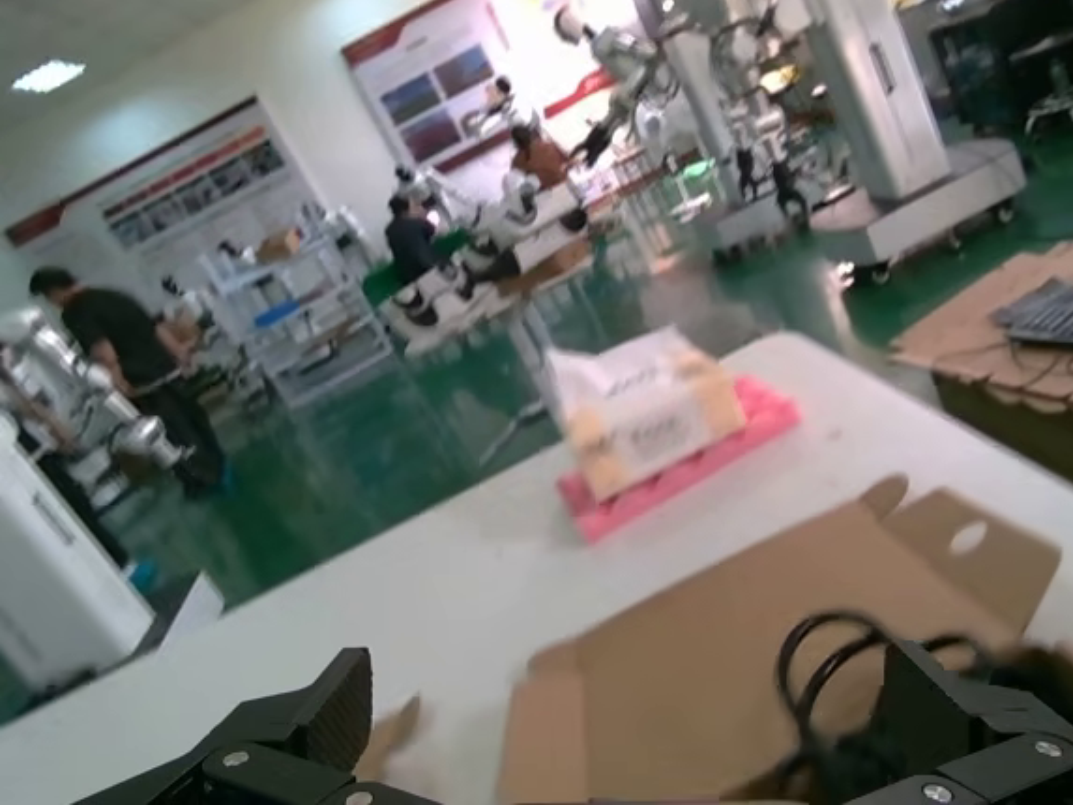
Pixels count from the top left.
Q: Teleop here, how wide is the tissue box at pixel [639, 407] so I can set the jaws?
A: 15.4 cm
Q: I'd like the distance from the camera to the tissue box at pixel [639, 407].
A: 66.5 cm
